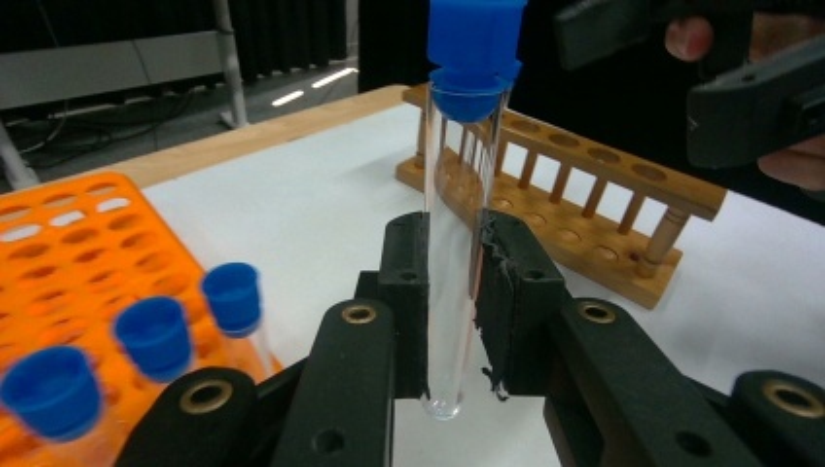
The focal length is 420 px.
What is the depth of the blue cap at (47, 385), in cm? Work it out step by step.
Actual size: about 2.2 cm
Edges: (31, 354), (74, 439)
Apparent size = sqrt((74 - 31)^2 + (439 - 354)^2) = 95 px
Distance = focal length * actual size / apparent size = 420 * 2.2 / 95 = 9.7 cm
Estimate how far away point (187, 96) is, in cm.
202.1
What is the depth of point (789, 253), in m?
0.368
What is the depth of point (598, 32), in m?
0.189
